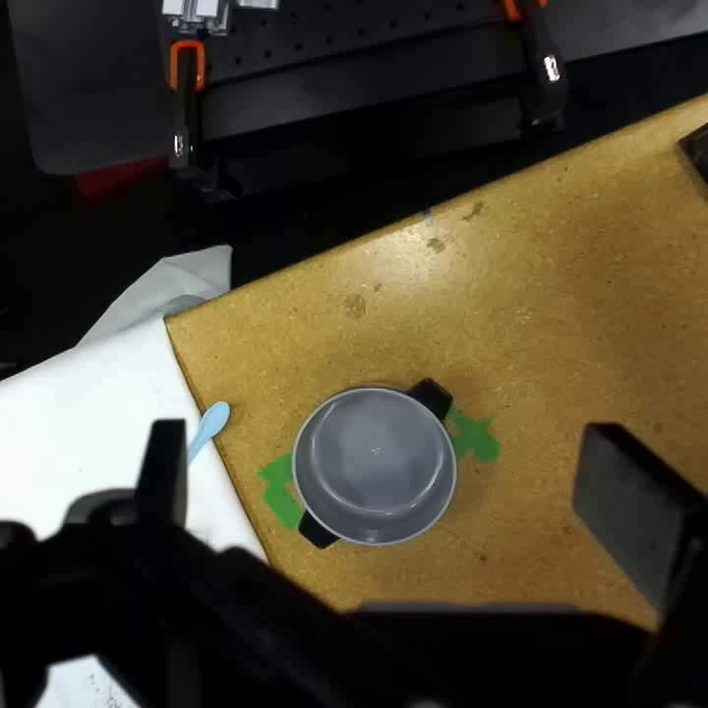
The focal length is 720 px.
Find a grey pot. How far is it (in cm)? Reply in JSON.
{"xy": [371, 462], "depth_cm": 61.3}
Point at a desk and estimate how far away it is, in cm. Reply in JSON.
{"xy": [607, 277], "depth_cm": 56.4}
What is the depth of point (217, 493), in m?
0.646
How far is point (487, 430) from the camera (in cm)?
59.4
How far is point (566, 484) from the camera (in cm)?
58.3
